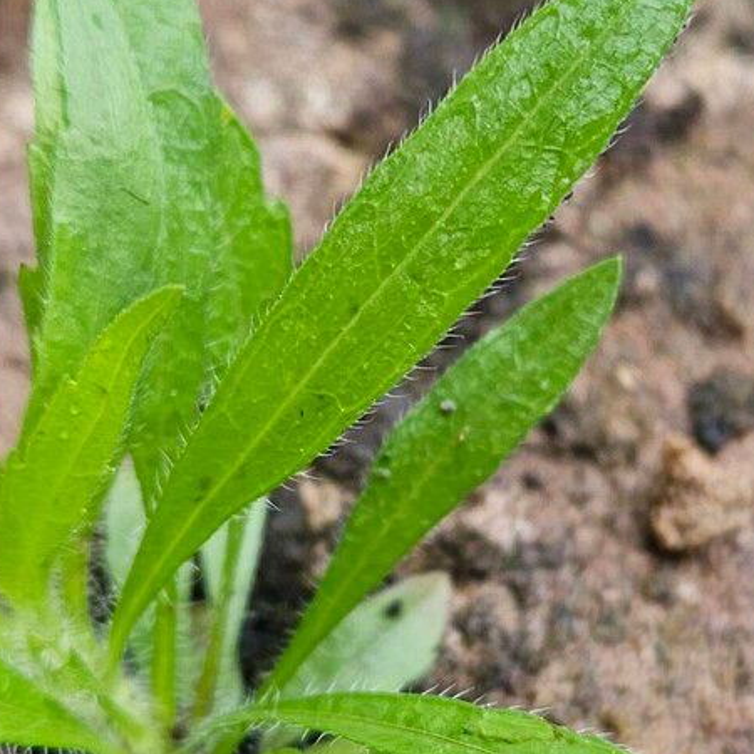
distance camera the green leaf seen at (456, 441)
(Unit: inches) Answer in a sentence.
The distance from the camera to the green leaf seen at (456, 441) is 5.8 in.

